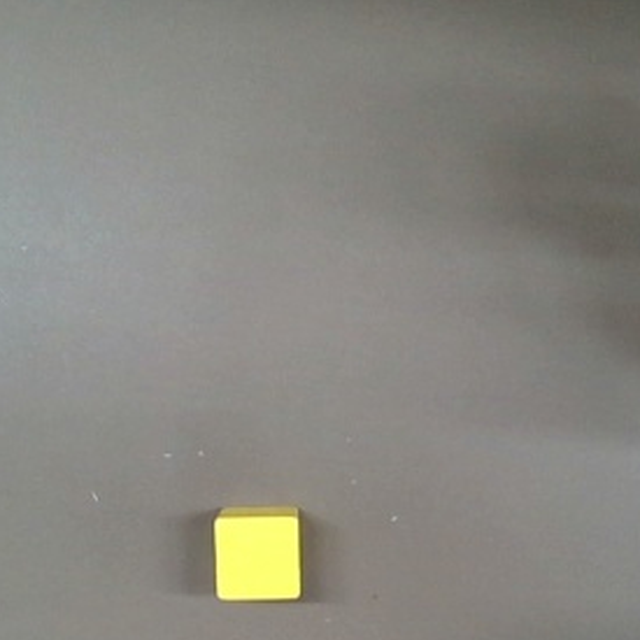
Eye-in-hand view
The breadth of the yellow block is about 0.048 m.
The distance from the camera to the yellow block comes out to 0.537 m.
